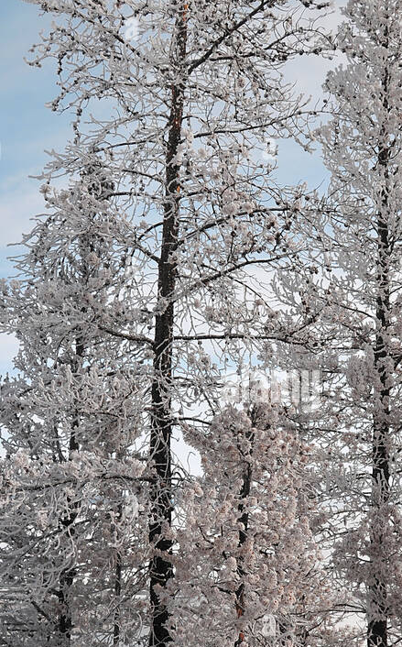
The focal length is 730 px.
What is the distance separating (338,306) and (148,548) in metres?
4.42

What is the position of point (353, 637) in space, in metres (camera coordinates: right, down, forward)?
(2.08, 4.32, 9.45)

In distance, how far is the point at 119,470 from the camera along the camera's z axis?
8843mm

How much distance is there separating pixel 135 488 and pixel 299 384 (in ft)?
8.97

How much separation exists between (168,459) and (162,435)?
350 millimetres

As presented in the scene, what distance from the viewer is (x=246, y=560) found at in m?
7.49

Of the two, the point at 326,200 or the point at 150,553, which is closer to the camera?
the point at 150,553

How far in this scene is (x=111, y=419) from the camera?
9235mm

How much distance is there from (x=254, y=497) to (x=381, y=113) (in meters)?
6.12

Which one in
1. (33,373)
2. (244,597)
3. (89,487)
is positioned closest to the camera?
(244,597)

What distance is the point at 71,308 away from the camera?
925cm

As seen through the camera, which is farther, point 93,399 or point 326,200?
point 326,200

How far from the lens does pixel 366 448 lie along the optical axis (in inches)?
394

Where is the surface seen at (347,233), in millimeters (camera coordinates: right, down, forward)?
(2129, -1292, 10698)

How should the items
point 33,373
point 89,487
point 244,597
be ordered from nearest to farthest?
point 244,597, point 89,487, point 33,373

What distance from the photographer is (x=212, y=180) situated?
10008 mm

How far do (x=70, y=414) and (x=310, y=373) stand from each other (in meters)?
3.35

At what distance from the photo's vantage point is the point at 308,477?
896 centimetres

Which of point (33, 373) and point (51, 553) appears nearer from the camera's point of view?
point (51, 553)

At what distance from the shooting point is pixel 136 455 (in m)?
9.41

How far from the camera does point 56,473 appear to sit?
8.61 metres

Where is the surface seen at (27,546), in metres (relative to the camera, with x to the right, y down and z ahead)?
(-2.24, 2.87, 9.32)

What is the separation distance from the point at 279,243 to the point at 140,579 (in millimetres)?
4774
